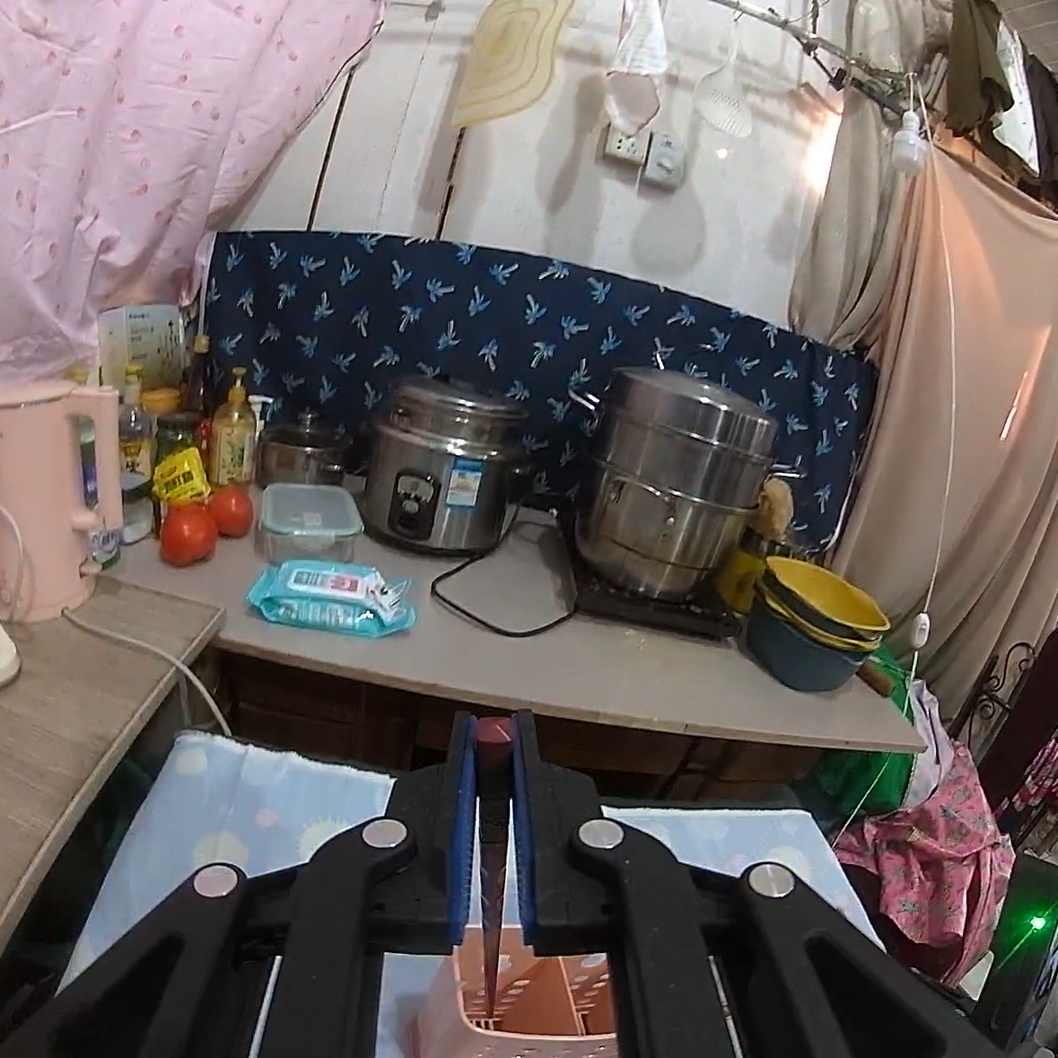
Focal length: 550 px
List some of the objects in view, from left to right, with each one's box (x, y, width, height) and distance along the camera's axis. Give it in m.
red tomato: [160, 503, 57, 64], 0.668 m
red tomato: [207, 485, 47, 53], 0.764 m
blue wet wipes package: [247, 560, 168, 78], 0.636 m
clear plastic container: [256, 483, 107, 81], 0.723 m
silver rice cooker: [363, 376, 165, 179], 0.798 m
stainless steel steamer pot: [573, 369, 204, 231], 0.724 m
yellow plastic basin: [767, 557, 123, 80], 0.825 m

